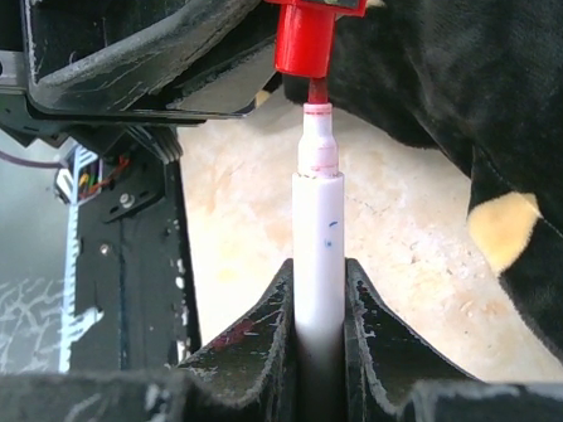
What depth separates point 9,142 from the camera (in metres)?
0.727

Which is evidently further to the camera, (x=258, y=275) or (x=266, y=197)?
(x=266, y=197)

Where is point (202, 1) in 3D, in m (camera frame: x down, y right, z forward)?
(-0.034, -0.013, 0.090)

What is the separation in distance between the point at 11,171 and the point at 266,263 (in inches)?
16.25

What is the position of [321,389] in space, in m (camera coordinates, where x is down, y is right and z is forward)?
(0.032, 0.007, 0.099)

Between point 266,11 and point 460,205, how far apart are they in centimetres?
30.1

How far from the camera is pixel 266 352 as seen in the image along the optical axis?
87 mm

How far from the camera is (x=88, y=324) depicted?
0.489 meters

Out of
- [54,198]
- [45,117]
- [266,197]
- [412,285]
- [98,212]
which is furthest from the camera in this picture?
[54,198]

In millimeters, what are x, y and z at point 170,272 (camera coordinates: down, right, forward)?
(52, -93, 477)

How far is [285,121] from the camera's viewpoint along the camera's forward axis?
49.9 centimetres

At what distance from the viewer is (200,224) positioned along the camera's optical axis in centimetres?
49.0

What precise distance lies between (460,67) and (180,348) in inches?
11.57

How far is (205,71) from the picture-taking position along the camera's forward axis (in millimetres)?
124

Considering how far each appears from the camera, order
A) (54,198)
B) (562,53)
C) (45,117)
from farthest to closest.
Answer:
(54,198)
(562,53)
(45,117)

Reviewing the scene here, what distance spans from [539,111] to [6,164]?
2.127 ft

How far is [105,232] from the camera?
54.1 cm

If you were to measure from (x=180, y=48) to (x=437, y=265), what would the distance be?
289 millimetres

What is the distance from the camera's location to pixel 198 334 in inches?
17.05

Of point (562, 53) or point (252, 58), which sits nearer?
point (252, 58)

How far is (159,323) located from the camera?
45.5cm

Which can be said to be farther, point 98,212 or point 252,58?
point 98,212

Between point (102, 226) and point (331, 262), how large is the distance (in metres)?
0.484
